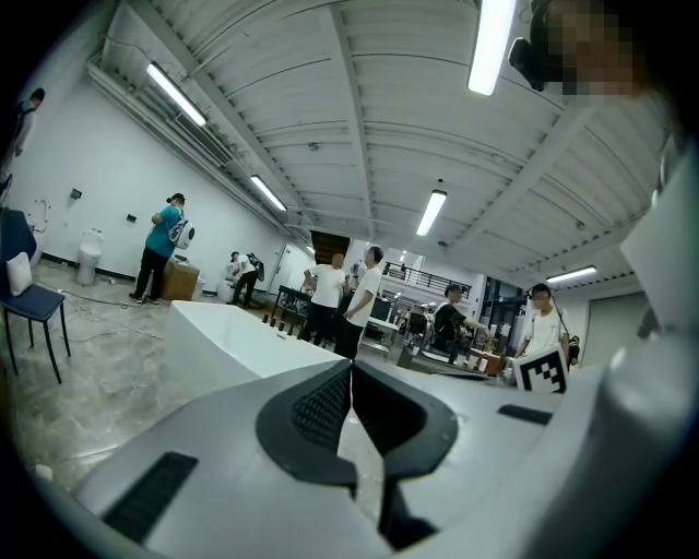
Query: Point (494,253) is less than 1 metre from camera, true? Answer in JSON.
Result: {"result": false}
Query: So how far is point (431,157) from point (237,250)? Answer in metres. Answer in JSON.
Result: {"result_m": 4.84}
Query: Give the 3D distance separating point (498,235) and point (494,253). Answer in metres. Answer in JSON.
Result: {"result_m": 0.86}
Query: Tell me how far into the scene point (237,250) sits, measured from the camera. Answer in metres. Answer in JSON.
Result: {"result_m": 4.07}
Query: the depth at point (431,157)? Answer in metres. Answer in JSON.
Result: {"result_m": 1.59}
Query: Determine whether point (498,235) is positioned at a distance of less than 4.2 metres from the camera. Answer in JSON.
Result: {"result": true}
